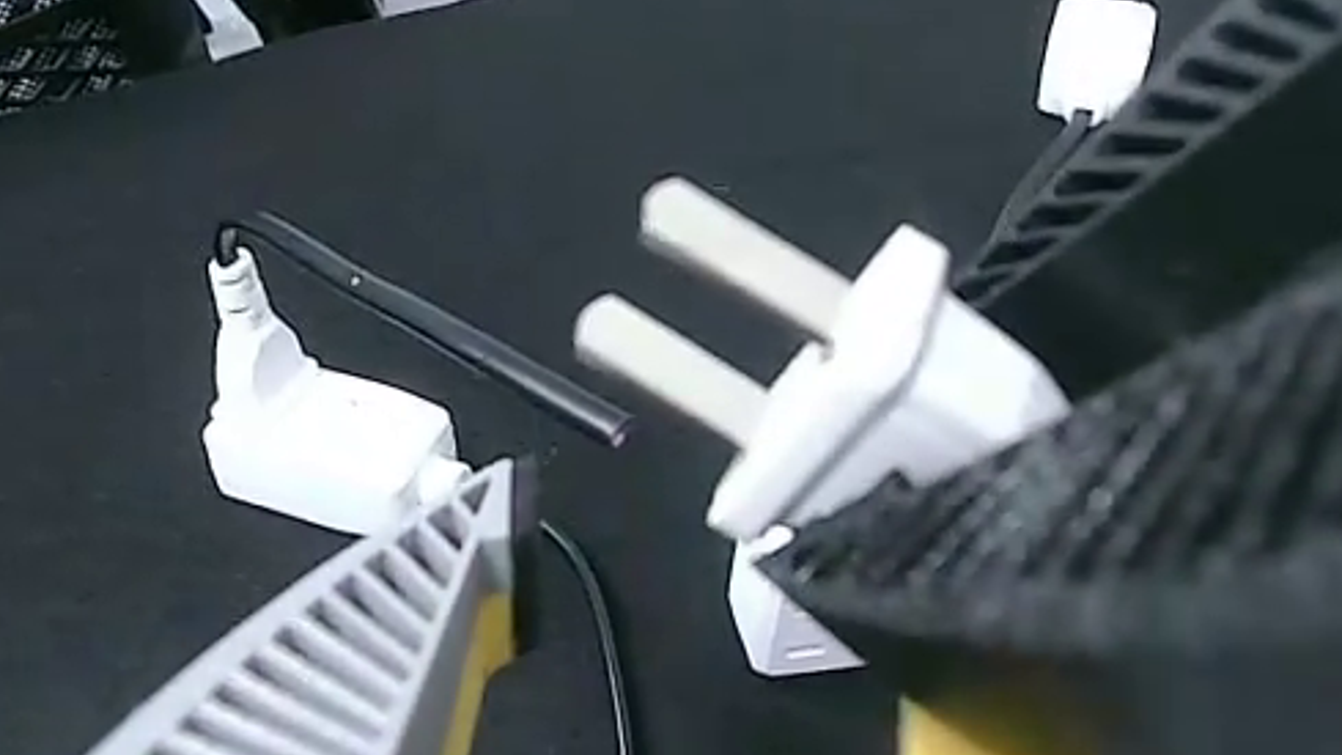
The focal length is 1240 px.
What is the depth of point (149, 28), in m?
0.606
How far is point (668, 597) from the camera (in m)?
0.251
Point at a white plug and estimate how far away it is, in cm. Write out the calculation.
Position in the image: (314, 443)
Edge pixels: (234, 498), (336, 372)
Size in pixels = √((336 - 234)² + (498 - 372)²) = 162 px
True size ≈ 3.5 cm
Distance = focal length · true size / size in pixels = 1240 · 3.5 / 162 = 26.8 cm
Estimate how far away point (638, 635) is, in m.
0.245
